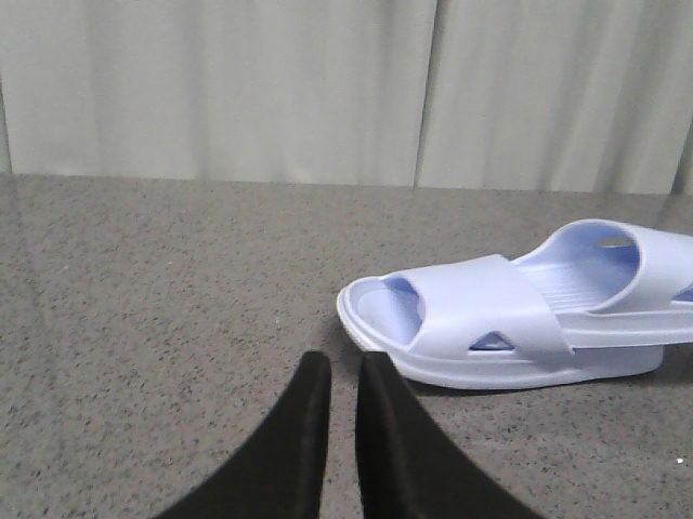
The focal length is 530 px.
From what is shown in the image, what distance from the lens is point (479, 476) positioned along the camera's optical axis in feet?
0.234

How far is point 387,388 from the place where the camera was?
95 millimetres

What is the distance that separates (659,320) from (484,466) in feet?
0.447

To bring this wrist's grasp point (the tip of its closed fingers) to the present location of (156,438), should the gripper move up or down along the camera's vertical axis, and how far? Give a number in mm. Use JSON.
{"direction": "down", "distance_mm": 68}

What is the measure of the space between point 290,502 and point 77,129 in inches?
21.80

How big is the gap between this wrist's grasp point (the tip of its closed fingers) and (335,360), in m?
0.230

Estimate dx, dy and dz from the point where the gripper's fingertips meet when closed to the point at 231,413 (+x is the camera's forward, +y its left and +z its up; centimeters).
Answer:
(17.7, 6.3, -6.3)

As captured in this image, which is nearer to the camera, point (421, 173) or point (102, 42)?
point (102, 42)

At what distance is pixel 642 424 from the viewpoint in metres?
0.327

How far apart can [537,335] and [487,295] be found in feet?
0.118

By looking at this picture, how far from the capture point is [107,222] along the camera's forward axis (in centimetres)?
47.1

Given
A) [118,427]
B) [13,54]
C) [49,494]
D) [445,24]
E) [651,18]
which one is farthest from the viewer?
[651,18]

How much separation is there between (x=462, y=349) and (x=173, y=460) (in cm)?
16.5

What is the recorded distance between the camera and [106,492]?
0.242 meters

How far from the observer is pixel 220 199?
0.546m

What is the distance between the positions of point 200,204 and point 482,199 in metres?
0.330

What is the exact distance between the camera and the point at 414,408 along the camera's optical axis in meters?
0.089

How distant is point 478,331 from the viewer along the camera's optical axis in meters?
0.312

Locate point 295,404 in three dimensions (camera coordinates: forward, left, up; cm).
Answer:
(8.8, 0.9, -2.7)

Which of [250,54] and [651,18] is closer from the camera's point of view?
[250,54]

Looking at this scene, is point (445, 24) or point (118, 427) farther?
point (445, 24)

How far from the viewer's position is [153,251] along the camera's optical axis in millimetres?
438

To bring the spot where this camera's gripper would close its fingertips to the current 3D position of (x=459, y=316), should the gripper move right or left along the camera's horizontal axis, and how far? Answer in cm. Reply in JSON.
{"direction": "right", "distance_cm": 6.6}

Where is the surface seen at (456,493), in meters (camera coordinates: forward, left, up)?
(0.067, -0.013, -0.032)

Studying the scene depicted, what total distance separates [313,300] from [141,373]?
13.4cm

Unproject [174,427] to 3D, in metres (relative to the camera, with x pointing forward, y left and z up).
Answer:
(0.280, 0.090, -0.099)

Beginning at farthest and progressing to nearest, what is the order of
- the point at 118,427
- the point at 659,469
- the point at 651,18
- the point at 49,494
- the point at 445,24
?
the point at 651,18
the point at 445,24
the point at 659,469
the point at 118,427
the point at 49,494
